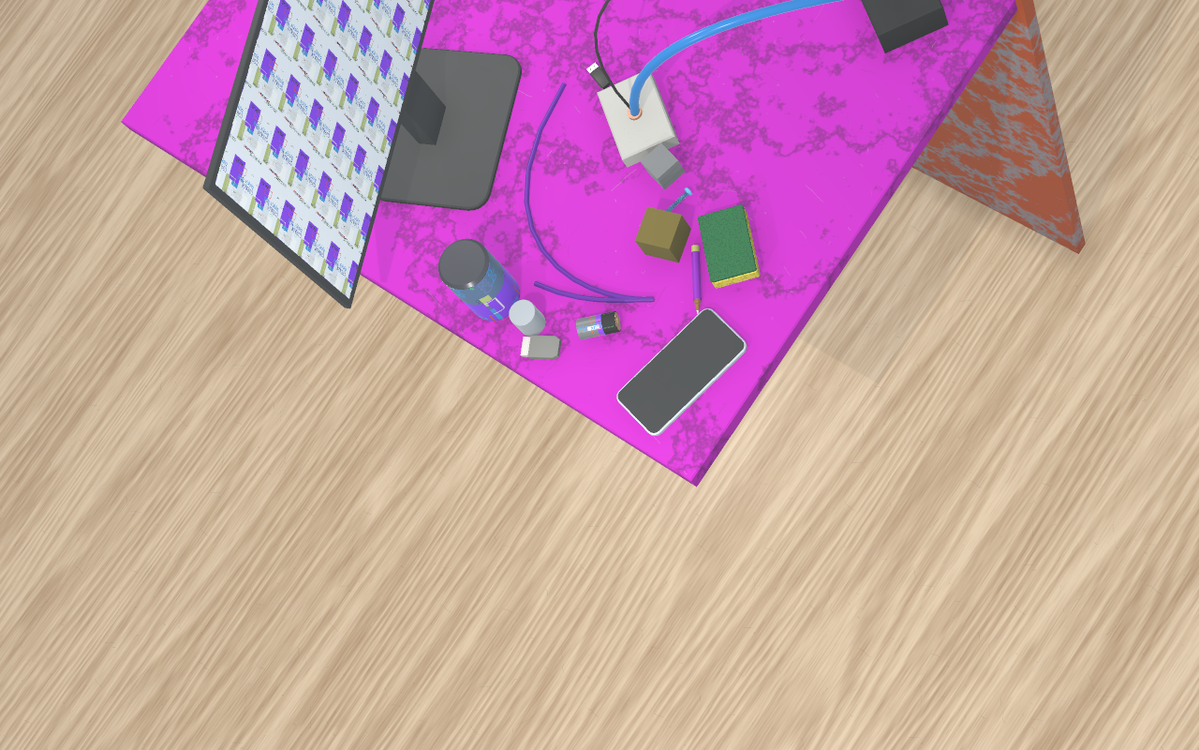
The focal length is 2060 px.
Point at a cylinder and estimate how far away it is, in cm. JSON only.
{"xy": [526, 318], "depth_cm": 253.6}
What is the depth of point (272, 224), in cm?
230.0
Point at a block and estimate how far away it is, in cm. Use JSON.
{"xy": [662, 166], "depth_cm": 255.4}
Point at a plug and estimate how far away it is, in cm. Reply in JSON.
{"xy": [599, 76], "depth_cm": 265.2}
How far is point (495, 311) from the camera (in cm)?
256.4
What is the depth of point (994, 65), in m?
2.765
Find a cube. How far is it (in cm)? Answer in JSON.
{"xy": [663, 234], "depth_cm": 251.0}
